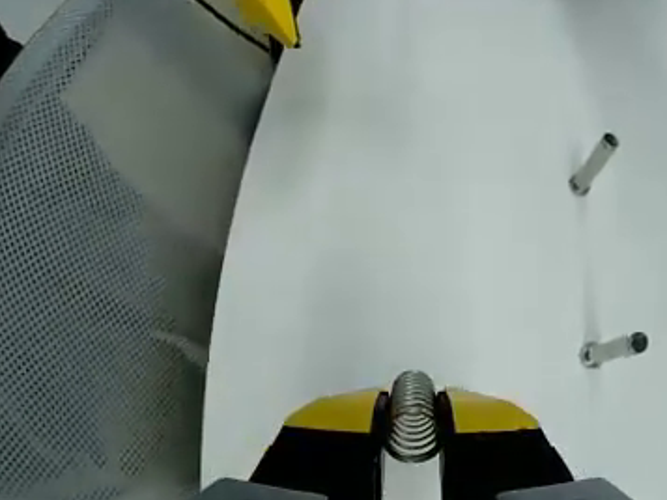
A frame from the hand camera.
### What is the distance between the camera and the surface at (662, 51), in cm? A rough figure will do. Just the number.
27

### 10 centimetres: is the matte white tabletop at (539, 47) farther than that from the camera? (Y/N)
Y

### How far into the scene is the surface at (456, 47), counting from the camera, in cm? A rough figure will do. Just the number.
30

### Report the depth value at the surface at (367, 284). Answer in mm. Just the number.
241

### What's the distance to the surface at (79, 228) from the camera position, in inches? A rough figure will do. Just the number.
9

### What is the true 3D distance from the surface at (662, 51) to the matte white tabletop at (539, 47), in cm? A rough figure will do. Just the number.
16

